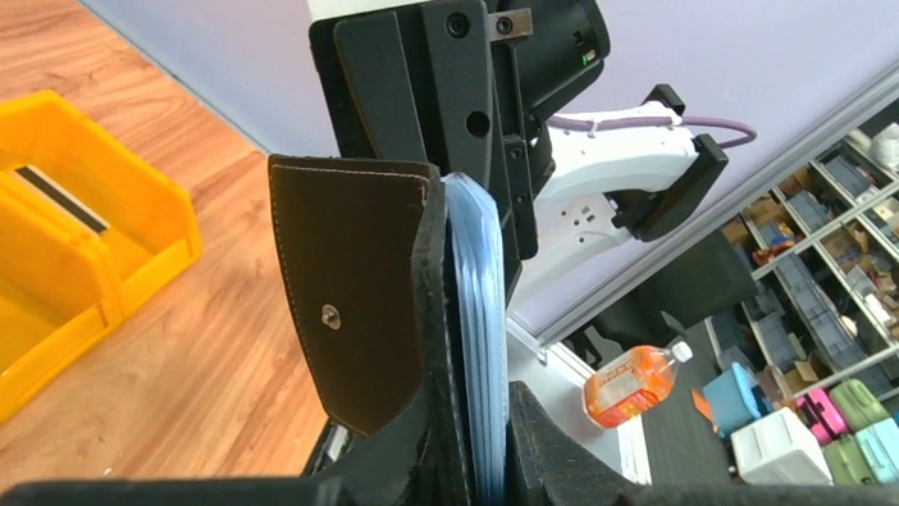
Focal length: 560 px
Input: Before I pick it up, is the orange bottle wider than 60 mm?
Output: Yes
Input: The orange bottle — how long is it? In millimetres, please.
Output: 210 mm
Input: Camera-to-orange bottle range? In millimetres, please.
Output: 930 mm
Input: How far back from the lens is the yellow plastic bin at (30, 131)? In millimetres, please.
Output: 476 mm
